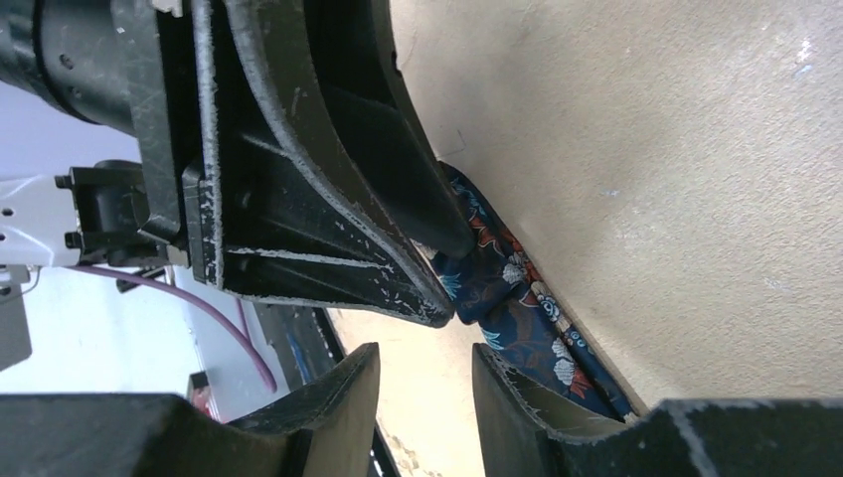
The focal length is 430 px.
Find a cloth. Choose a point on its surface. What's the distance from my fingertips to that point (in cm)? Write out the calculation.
Where the fingertips would meet: at (422, 350), depth ~ 14.6 cm
Cloth: at (493, 282), depth ~ 18.0 cm
Ahead = object depth - fingertip depth = 18.0 - 14.6 = 3.4 cm
Right of the fingertips ~ 2.9 cm
Down from the fingertips ~ -2.0 cm
Distance = sqrt(ahead**2 + right**2 + down**2) = sqrt(3.4**2 + 2.9**2 + (-2.0)**2) = 4.9 cm
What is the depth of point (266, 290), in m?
0.145
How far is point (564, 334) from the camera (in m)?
0.166
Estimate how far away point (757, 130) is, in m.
0.115
